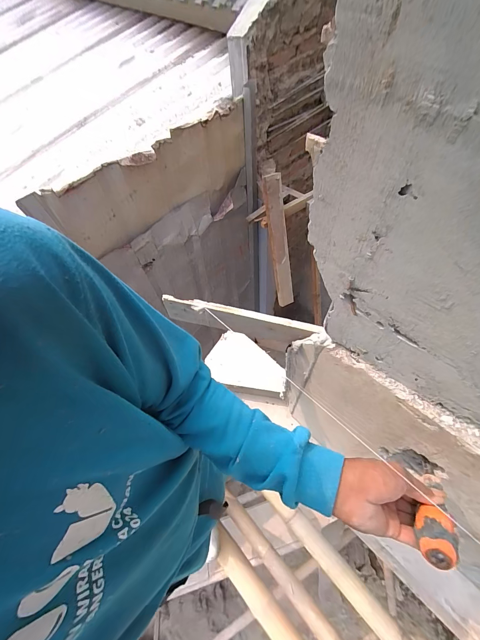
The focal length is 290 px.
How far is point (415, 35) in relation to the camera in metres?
0.136

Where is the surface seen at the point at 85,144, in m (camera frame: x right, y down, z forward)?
(-0.747, -0.845, 1.388)

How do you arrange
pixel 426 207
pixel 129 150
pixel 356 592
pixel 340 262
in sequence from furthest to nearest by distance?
1. pixel 129 150
2. pixel 356 592
3. pixel 340 262
4. pixel 426 207

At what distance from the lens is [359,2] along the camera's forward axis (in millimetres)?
142

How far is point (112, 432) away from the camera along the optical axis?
208mm

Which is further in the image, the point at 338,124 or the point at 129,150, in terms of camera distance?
the point at 129,150

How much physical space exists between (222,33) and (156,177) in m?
1.061

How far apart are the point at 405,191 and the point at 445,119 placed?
0.042 m

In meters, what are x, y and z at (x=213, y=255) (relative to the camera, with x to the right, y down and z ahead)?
(-0.180, -0.430, 1.916)

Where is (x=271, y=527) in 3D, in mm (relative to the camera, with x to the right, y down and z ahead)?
(204, 1351, 1870)

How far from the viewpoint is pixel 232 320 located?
0.439 meters

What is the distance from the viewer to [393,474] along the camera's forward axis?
29.8 cm

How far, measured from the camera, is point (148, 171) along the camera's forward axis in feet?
3.869

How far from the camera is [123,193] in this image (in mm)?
1169

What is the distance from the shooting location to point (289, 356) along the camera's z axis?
0.480m

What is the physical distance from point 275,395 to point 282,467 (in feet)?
1.244

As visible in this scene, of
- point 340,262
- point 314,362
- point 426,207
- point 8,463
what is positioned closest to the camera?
point 8,463

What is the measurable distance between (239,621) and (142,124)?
10.303 feet

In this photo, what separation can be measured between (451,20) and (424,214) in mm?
91

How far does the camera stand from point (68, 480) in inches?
7.14

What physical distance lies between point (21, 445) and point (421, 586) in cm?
74.8

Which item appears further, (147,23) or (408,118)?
(147,23)

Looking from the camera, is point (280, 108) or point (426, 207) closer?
point (426, 207)
